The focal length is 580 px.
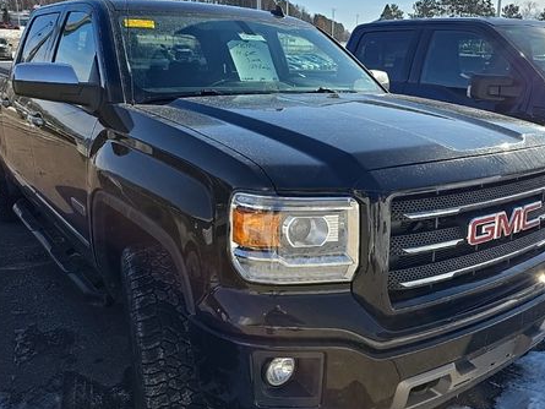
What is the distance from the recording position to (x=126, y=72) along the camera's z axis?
113 inches

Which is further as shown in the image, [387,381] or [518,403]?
[518,403]

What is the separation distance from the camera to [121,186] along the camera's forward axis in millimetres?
2520

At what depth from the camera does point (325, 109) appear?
2699 mm

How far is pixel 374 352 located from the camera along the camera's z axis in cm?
183

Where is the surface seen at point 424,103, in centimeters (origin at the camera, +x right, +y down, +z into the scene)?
(83, -55, 313)

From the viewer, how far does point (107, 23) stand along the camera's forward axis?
3085 millimetres

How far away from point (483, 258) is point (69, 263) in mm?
2587

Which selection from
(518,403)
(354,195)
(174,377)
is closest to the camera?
(354,195)

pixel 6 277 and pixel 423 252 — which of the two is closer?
pixel 423 252

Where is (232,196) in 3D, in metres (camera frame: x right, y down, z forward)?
(-0.12, -0.03, 1.84)

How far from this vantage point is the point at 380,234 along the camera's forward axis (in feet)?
6.03

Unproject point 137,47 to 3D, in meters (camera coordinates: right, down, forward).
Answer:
(-0.68, -0.80, 3.02)

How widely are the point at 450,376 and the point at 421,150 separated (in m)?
0.80

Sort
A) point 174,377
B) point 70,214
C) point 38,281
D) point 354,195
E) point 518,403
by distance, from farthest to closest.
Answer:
point 38,281 > point 70,214 > point 518,403 > point 174,377 > point 354,195

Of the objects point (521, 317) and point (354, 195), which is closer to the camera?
point (354, 195)

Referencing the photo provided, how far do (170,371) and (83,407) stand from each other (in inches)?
37.7

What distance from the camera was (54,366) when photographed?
3246mm

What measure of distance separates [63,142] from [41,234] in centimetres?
120

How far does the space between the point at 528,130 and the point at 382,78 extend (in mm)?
1488

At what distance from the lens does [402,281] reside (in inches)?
76.2

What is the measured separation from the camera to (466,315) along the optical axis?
2033 mm

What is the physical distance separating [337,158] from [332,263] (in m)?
0.35
